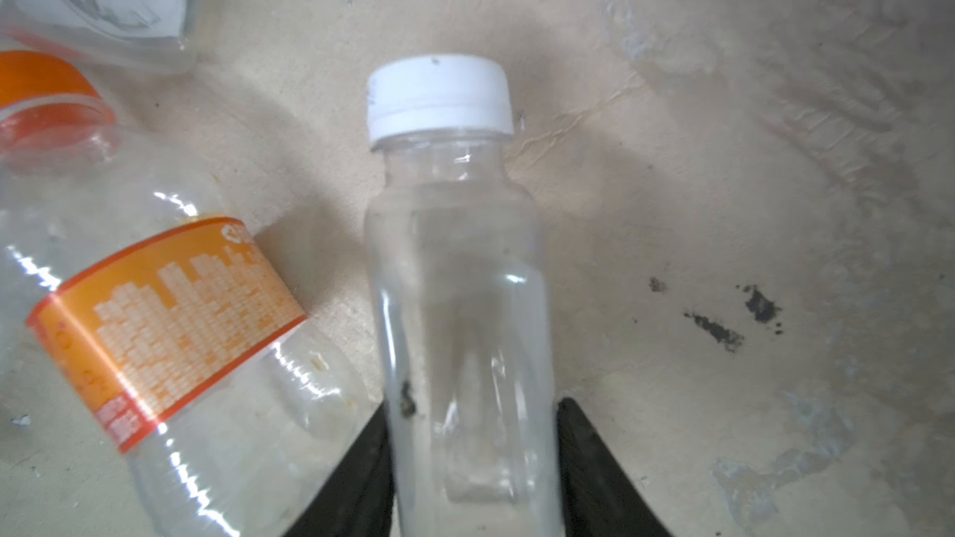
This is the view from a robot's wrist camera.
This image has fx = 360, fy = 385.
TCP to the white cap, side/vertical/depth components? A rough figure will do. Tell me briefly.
Looks like 1 cm left, 8 cm up and 3 cm forward.
